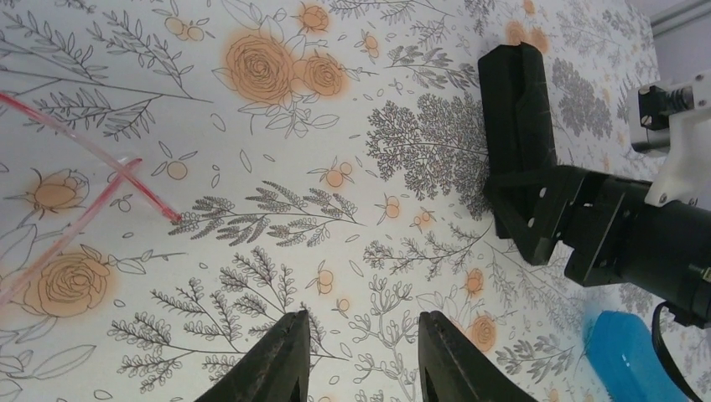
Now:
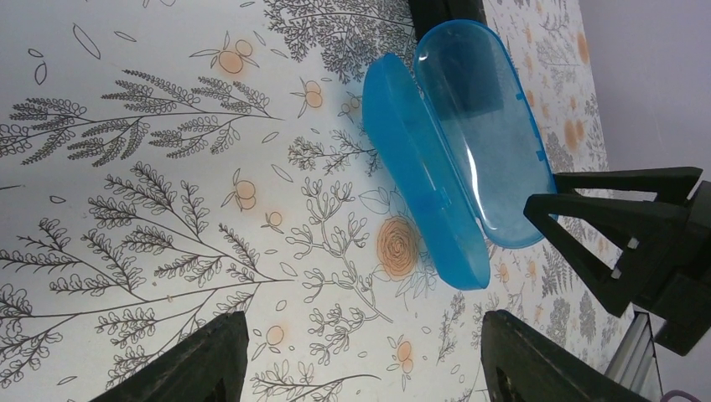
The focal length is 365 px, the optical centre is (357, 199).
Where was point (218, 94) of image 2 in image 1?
[320, 201]
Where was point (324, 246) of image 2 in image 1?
[379, 336]
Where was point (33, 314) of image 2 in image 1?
[170, 344]
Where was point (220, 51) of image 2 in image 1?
[328, 170]
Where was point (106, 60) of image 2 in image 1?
[254, 173]
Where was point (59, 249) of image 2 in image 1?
[195, 301]
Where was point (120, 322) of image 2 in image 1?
[218, 363]
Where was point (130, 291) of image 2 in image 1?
[230, 341]
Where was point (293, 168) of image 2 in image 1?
[366, 265]
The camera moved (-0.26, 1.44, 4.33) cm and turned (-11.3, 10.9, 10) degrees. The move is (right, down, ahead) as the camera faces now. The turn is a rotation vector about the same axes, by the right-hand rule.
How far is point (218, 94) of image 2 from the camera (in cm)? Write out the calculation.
Same point in image 1: (320, 201)
Lens distortion: small
Without the rotation = (320, 201) rotated by (11.3, -10.9, -10) degrees = (241, 140)
Shift in y = 140 − 94 = 46 px
Pixels from centre = 140 − 199 = -59 px
Depth = (focal length × move down − pixels from centre × move ahead) ÷ shift = (365 × 1.44 − (-59) × 4.33) ÷ 46 = (525.6 − (-255.47)) ÷ 46 = 781.07 ÷ 46 = 17.0 cm
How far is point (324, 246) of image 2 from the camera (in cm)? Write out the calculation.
Same point in image 1: (379, 336)
Lens distortion: small
Without the rotation = (379, 336) rotated by (11.3, -10.9, -10) degrees = (326, 259)
Shift in y = 259 − 246 = 13 px
Pixels from centre = 259 − 199 = 60 px
Depth = (focal length × move down − pixels from centre × move ahead) ÷ shift = (365 × 1.44 − 60 × 4.33) ÷ 13 = (525.6 − 259.8) ÷ 13 = 265.8 ÷ 13 = 20.4 cm
